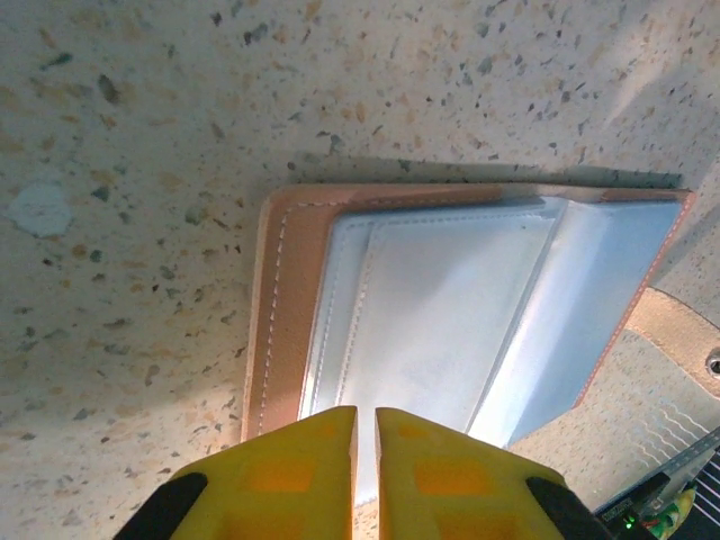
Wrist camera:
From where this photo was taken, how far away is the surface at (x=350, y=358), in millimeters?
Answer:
About 100 mm.
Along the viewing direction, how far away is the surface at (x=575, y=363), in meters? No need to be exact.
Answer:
About 0.17 m.
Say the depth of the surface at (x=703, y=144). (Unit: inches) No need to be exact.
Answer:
About 6 in.
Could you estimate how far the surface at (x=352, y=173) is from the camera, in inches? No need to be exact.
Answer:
About 3 in.
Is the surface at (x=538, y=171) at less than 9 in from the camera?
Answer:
Yes.
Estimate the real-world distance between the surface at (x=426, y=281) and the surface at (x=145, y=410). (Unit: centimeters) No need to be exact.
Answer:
About 7 cm.
